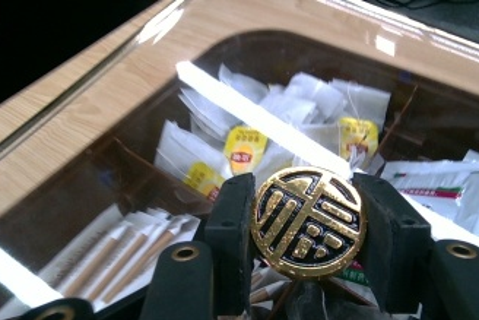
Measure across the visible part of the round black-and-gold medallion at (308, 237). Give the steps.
True span: about 3.1 cm
Opposite edges: (308, 167), (308, 276)
Span in the image = 276 - 167 = 109 px
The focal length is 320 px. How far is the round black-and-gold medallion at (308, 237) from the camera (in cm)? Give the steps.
Distance = focal length * true span / span in the image = 320 * 3.1 / 109 = 9.1 cm
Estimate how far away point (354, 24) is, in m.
0.325
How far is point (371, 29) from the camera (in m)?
0.318
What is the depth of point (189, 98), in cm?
19.7
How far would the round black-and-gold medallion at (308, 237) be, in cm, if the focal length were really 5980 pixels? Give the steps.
Distance = focal length * true span / span in the image = 5980 * 3.1 / 109 = 170.1 cm
